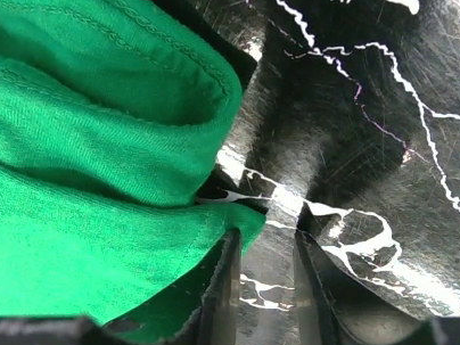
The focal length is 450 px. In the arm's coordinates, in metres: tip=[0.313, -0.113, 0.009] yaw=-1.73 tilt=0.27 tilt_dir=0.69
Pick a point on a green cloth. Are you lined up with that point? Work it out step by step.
Green cloth: at (67, 115)
Going straight down, the gripper lands at: (268, 233)
Gap right in the picture ≈ -0.042 m
Gap up in the picture ≈ 0.057 m
Picture right, in the arm's axes = (cos(yaw), sin(yaw)) = (cos(-1.73), sin(-1.73)) = (-0.159, -0.987)
Picture up, in the arm's axes = (-sin(yaw), cos(yaw)) = (0.987, -0.159)
Move = gap right × picture right + gap up × picture up = -0.042 × (-0.159, -0.987) + 0.057 × (0.987, -0.159) = (0.063, 0.032) m
Goal = tip + move = (0.313, -0.113) + (0.063, 0.032) = (0.376, -0.081) m
Distance to move = √(0.063² + 0.032²) = 0.071 m
Lined up (within 0.02 m)? 0.071 ≥ 0.02, so no
